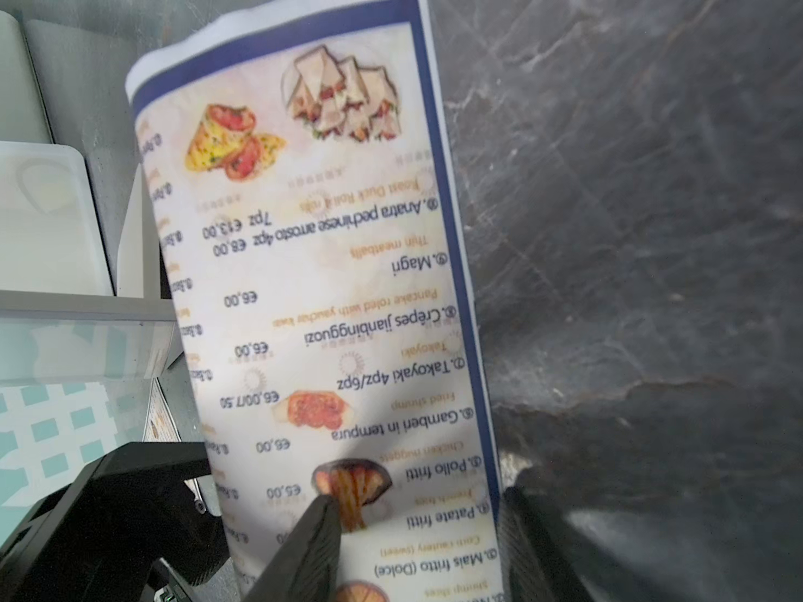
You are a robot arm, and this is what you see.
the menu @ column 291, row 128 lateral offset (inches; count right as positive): -1.2
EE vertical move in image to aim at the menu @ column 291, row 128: up
